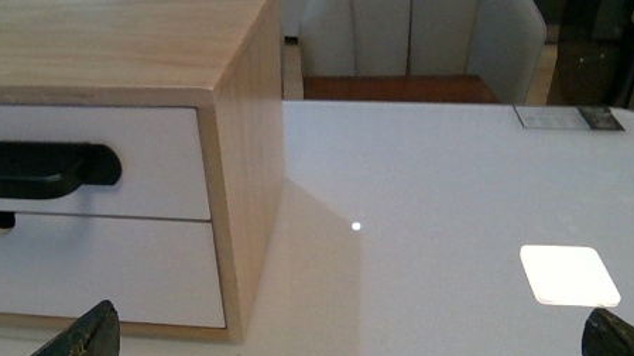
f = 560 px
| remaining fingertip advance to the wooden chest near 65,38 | 13.2 inches |
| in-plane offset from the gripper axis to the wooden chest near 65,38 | 7.2 inches left; 1.3 inches down |
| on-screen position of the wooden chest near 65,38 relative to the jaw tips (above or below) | above |
